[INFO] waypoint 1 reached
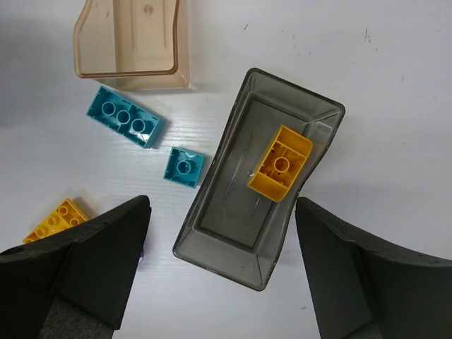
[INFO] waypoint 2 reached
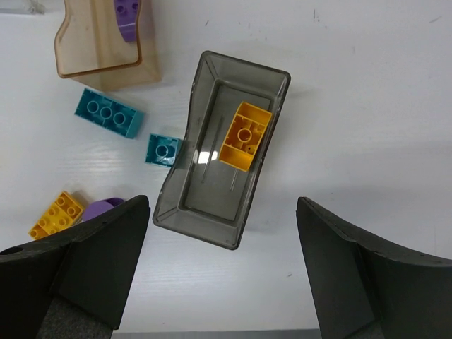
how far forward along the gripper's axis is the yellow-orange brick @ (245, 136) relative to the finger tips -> about 0.111 meters
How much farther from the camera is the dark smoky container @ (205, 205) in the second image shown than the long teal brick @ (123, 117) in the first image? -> 0.042 meters
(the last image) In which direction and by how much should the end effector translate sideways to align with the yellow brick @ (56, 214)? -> left: 0.185 meters
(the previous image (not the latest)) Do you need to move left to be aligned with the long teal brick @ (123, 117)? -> yep
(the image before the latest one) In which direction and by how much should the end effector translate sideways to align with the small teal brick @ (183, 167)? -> left: 0.041 meters
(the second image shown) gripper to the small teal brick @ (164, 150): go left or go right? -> left
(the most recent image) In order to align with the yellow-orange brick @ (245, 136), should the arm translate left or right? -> right
